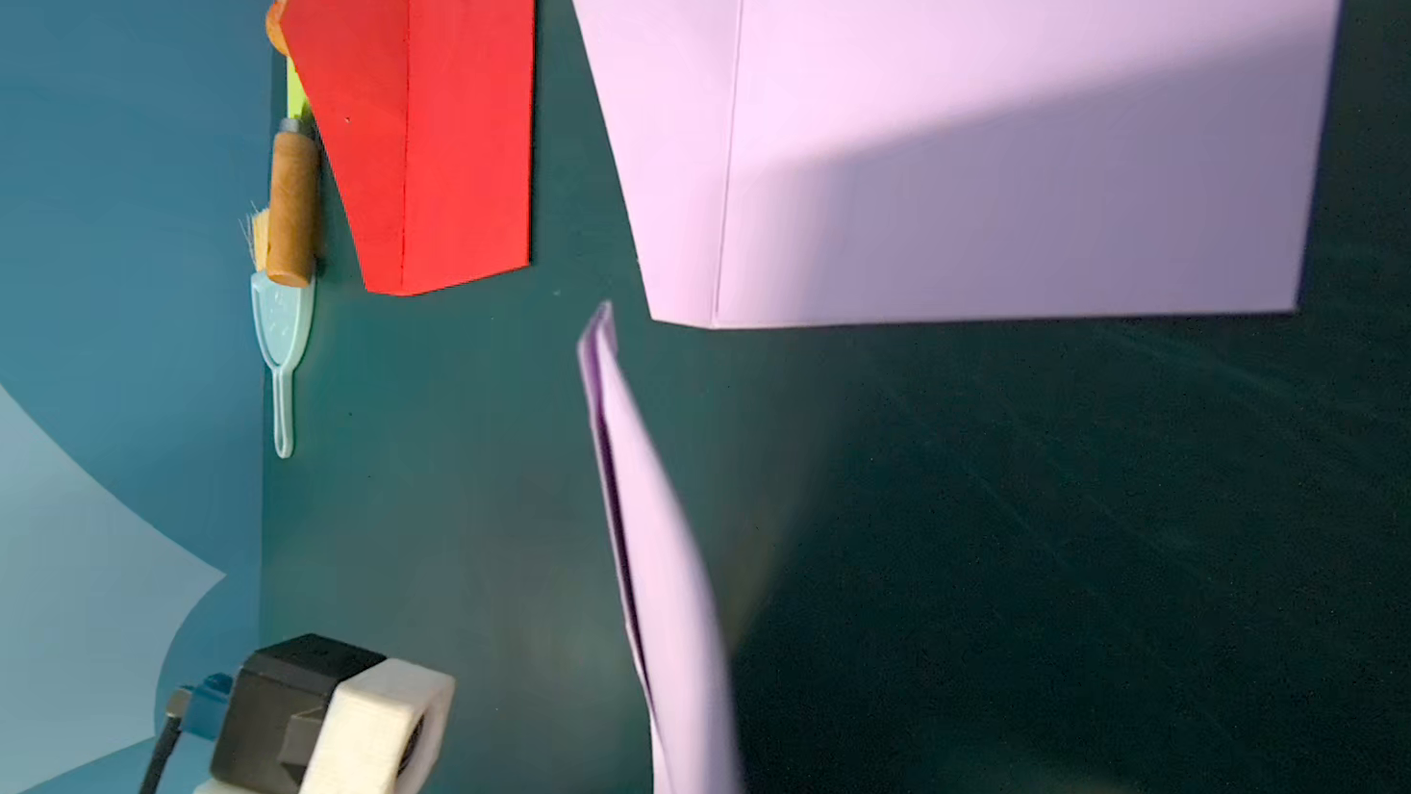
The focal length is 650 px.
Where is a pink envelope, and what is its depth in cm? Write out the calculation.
Position in the image: (933, 132)
Edge pixels: (611, 138), (1318, 138)
Span in pixels = 1318 - 611 = 707 px
Physical span ≈ 14.2 cm
Distance = focal length * physical span / span in pixels = 650 * 14.2 / 707 = 13.1 cm
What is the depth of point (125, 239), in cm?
44.7
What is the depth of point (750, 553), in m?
0.157
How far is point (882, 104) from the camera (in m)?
0.129
